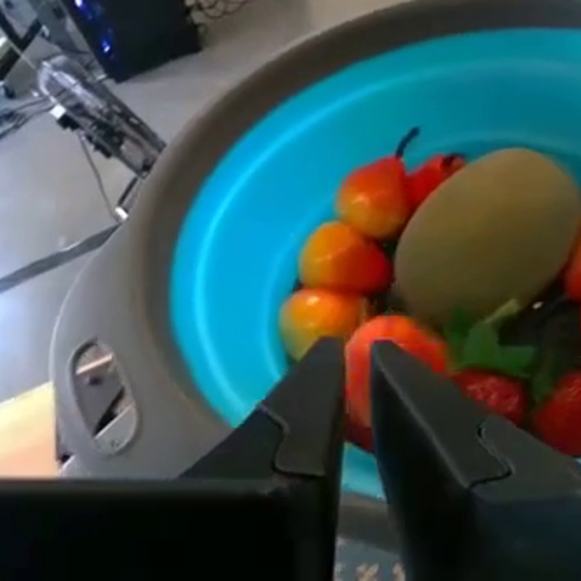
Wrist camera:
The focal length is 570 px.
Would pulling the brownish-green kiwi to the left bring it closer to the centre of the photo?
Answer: yes
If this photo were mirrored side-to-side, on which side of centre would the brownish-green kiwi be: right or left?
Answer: left
